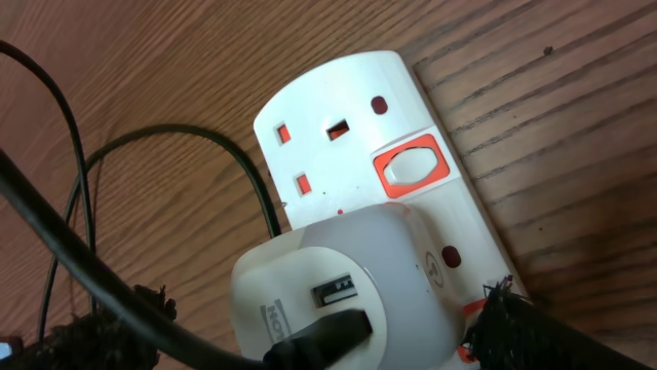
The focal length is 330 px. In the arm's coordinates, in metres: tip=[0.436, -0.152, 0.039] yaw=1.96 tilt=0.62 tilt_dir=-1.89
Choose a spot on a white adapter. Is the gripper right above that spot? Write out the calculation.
White adapter: at (309, 278)
Going straight down, the gripper lands at: (324, 305)
Error right in the picture ≈ -0.001 m
Error up in the picture ≈ 0.010 m
Picture right, in the arm's axes = (cos(yaw), sin(yaw)) = (cos(1.96), sin(1.96)) = (-0.379, 0.925)
Picture up, in the arm's axes = (-sin(yaw), cos(yaw)) = (-0.925, -0.379)
Move = error right × picture right + error up × picture up = -0.001 × (-0.379, 0.925) + 0.010 × (-0.925, -0.379) = (-0.009, -0.005) m
New position = tip + move = (0.436, -0.152) + (-0.009, -0.005) = (0.427, -0.157) m
Distance to move = √((-0.009)² + (-0.005)²) = 0.010 m
Lined up (within 0.02 m)? 0.010 < 0.02, so yes
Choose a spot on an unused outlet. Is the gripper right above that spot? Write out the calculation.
Unused outlet: at (309, 154)
Going straight down, the gripper lands at: (324, 305)
Error right in the picture ≈ -0.022 m
Error up in the picture ≈ 0.045 m
Picture right, in the arm's axes = (cos(yaw), sin(yaw)) = (cos(1.96), sin(1.96)) = (-0.379, 0.925)
Picture up, in the arm's axes = (-sin(yaw), cos(yaw)) = (-0.925, -0.379)
Move = error right × picture right + error up × picture up = -0.022 × (-0.379, 0.925) + 0.045 × (-0.925, -0.379) = (-0.033, -0.037) m
New position = tip + move = (0.436, -0.152) + (-0.033, -0.037) = (0.403, -0.189) m
Distance to move = √((-0.033)² + (-0.037)²) = 0.050 m
Lined up (within 0.02 m)? 0.050 ≥ 0.02, so no
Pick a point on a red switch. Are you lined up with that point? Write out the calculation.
Red switch: at (471, 309)
Going straight down, the gripper lands at: (324, 305)
Error right in the picture ≈ 0.037 m
Error up in the picture ≈ -0.003 m
Picture right, in the arm's axes = (cos(yaw), sin(yaw)) = (cos(1.96), sin(1.96)) = (-0.379, 0.925)
Picture up, in the arm's axes = (-sin(yaw), cos(yaw)) = (-0.925, -0.379)
Move = error right × picture right + error up × picture up = 0.037 × (-0.379, 0.925) + (-0.003) × (-0.925, -0.379) = (-0.011, 0.035) m
New position = tip + move = (0.436, -0.152) + (-0.011, 0.035) = (0.425, -0.117) m
Distance to move = √((-0.011)² + 0.035²) = 0.037 m
Lined up (within 0.02 m)? 0.037 ≥ 0.02, so no
